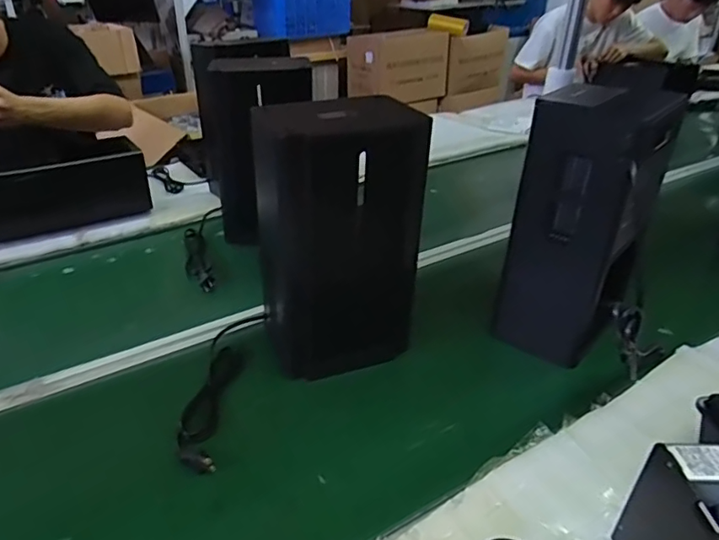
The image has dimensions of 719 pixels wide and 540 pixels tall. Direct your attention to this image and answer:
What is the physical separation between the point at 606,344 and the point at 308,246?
432 mm

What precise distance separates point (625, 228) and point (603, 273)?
0.235 ft

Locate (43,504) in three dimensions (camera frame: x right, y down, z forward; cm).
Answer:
(-40.6, 30.2, 65.9)

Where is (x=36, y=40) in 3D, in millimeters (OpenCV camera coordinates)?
(-813, -577, 1290)

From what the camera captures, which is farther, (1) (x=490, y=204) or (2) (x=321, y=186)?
(1) (x=490, y=204)

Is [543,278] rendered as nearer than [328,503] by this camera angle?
No

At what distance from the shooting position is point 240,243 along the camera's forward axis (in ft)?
3.62

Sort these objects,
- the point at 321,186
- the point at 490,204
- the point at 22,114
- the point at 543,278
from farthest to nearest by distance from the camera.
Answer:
1. the point at 490,204
2. the point at 22,114
3. the point at 543,278
4. the point at 321,186

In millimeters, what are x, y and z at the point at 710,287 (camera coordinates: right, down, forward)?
(719, 36, 1180)

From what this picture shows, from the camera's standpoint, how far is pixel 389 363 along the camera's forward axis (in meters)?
0.79

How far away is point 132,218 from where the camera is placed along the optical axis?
45.79 inches

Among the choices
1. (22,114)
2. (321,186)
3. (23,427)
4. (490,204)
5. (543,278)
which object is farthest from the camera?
(490,204)

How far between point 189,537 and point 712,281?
1120 millimetres

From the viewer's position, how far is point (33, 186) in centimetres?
105.5

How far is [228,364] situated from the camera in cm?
75.9

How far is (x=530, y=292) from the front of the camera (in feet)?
2.70

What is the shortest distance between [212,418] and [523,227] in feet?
1.65

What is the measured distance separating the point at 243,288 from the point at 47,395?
13.87 inches

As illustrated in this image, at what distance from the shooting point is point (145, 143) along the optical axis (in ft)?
5.66

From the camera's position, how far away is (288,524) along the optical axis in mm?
550

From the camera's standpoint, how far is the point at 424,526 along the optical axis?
21.42 inches

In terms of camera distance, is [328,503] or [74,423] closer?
[328,503]

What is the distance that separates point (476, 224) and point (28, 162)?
108.8cm
